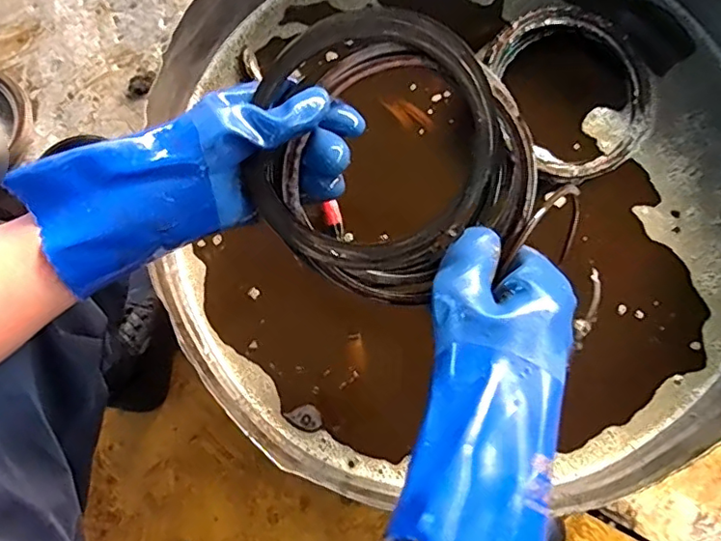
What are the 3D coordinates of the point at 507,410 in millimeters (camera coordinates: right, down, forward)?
(78, 75, 307)

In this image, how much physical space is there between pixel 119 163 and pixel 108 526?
24.90 inches

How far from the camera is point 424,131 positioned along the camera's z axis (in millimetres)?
545

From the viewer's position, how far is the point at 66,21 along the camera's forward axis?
85.1 cm

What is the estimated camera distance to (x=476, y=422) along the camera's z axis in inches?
11.80

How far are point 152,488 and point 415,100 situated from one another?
618 mm

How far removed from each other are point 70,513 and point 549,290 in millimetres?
415

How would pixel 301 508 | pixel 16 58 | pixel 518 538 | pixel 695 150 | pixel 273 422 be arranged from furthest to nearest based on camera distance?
pixel 16 58, pixel 301 508, pixel 695 150, pixel 273 422, pixel 518 538

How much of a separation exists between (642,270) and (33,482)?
0.538 metres

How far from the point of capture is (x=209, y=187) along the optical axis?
340 mm

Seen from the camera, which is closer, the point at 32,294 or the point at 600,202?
the point at 32,294

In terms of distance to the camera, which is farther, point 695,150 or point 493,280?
point 695,150

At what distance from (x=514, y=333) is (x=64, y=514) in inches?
15.30

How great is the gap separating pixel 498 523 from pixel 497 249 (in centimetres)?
17.0

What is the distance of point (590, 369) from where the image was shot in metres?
0.502

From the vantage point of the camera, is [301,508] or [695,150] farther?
[301,508]

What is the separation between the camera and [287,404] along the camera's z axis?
1.603 ft

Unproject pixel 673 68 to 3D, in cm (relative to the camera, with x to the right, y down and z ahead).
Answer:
(29.7, -19.4, 55.9)

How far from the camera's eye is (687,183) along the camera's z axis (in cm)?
53.5

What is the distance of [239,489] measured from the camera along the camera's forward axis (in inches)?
29.82

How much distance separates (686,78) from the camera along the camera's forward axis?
557 mm

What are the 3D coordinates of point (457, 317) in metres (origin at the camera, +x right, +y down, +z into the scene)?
(0.057, 0.028, 0.340)

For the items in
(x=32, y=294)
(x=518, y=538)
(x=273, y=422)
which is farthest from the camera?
(x=273, y=422)
